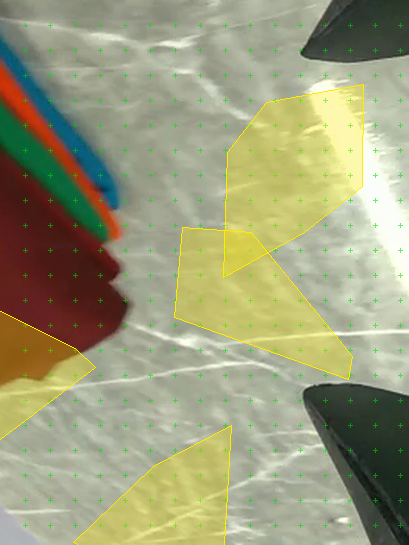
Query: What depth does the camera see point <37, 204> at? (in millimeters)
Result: 311 millimeters
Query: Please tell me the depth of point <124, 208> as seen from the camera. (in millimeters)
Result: 395 millimeters
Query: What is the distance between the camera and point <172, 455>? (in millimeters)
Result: 526 millimeters
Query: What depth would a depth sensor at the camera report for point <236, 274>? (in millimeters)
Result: 412 millimeters
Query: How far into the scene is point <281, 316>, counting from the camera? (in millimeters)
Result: 427 millimeters
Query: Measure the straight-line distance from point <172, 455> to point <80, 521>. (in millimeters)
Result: 139 millimeters
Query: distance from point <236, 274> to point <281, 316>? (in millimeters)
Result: 46 millimeters
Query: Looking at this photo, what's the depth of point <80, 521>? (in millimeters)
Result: 597 millimeters
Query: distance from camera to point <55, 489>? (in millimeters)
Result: 575 millimeters
